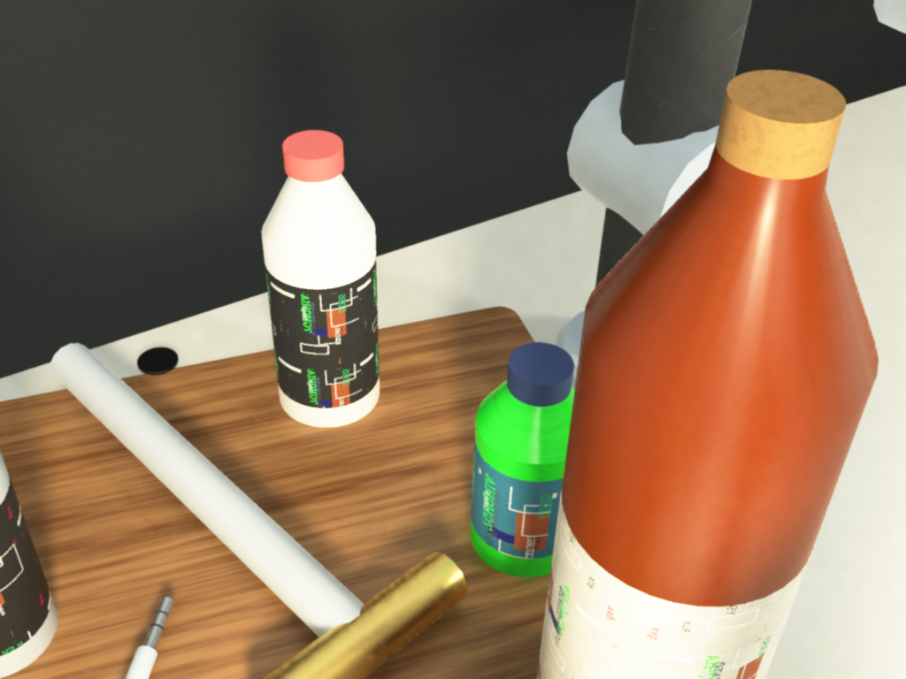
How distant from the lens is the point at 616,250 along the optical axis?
56.7 centimetres

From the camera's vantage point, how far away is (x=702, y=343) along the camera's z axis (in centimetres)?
29.0

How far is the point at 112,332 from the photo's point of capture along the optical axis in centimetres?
104.2

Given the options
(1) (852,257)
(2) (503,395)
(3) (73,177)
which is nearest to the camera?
(2) (503,395)

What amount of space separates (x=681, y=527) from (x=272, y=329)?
0.330 metres

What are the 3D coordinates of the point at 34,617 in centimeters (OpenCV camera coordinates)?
(-19.0, 12.7, 48.6)

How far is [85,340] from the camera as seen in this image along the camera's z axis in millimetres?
1030

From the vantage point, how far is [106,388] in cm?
60.3

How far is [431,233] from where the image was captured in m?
1.195

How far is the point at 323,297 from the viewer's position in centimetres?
55.9

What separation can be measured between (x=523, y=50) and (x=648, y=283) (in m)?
0.865

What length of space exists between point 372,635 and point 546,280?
0.324 metres

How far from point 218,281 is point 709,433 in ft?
2.768

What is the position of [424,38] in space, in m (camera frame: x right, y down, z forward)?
(-0.028, -0.294, 1.042)

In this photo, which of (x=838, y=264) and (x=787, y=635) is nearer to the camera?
(x=838, y=264)

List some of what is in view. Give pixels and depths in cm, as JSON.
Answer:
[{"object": "hammer", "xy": [264, 543], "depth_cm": 52.0}, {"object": "plug", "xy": [150, 643], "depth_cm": 49.5}]

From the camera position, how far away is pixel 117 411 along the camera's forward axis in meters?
0.591

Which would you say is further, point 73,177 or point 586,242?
point 73,177
